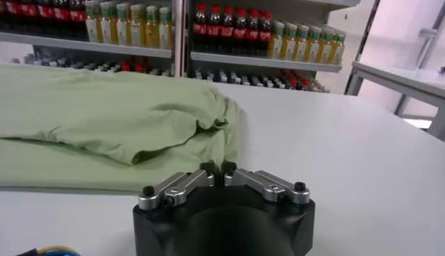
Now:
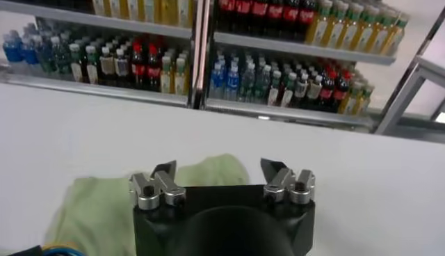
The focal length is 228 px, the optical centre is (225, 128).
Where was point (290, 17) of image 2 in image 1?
[252, 36]
